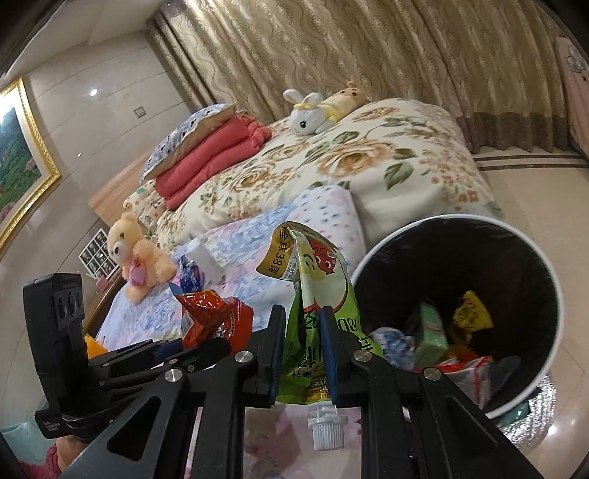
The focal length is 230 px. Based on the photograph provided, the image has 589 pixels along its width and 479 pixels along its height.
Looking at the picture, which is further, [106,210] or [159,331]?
[106,210]

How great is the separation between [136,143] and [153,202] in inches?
24.12

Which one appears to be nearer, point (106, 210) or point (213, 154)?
point (213, 154)

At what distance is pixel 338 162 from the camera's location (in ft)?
1.57

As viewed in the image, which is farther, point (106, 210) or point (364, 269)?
point (106, 210)

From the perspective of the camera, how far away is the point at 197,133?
34.36 inches

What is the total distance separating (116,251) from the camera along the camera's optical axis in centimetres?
44.6

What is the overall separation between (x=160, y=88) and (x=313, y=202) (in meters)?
1.97

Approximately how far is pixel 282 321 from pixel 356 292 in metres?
0.11

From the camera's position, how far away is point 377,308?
0.714ft

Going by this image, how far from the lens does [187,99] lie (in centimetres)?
162.3

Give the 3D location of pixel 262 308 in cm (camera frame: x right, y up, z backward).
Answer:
(-4.1, -8.7, -28.3)

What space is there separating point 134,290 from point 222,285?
334 millimetres

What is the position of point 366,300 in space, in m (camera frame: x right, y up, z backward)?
(0.067, -0.056, -0.204)

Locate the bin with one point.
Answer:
[552,295]

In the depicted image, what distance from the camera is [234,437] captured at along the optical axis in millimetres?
40

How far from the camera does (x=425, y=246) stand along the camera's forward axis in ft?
0.72

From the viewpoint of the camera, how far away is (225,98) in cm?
150.3

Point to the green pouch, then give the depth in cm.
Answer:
(314, 295), 12.0 cm
